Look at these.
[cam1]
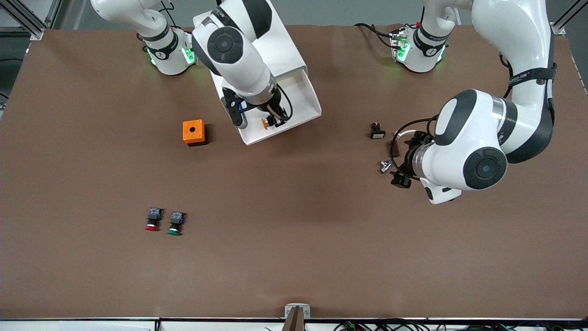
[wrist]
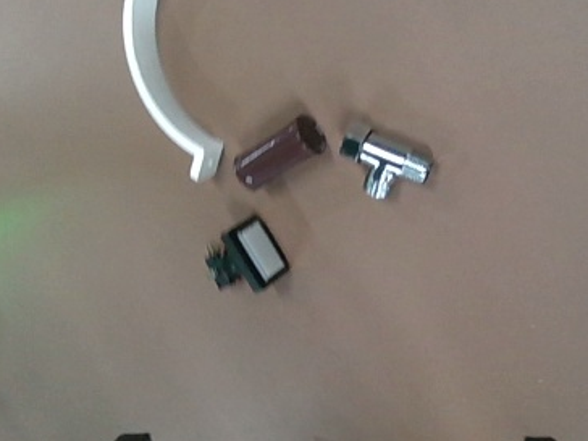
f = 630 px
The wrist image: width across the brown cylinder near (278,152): 1 inch
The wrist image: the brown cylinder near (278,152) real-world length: 3 inches
